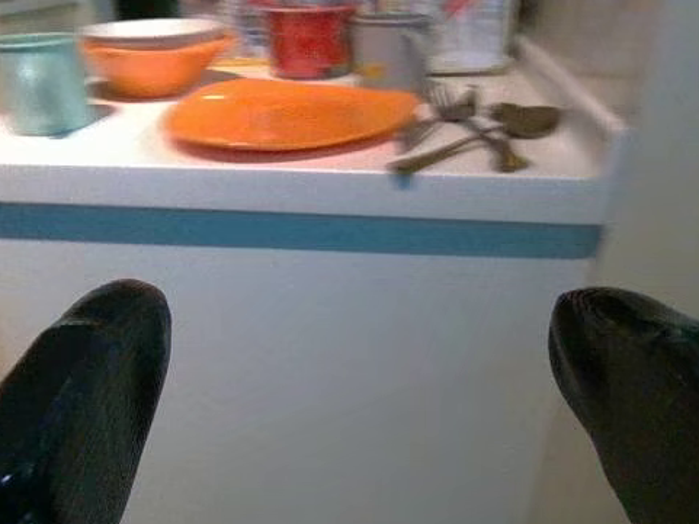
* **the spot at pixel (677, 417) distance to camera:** 72 millimeters
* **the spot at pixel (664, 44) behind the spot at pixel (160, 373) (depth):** 261 millimeters
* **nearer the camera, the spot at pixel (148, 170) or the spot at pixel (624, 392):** the spot at pixel (624, 392)
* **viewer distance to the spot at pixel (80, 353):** 70 millimeters
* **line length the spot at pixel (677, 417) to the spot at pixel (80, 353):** 72 millimeters
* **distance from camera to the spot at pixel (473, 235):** 442 millimeters
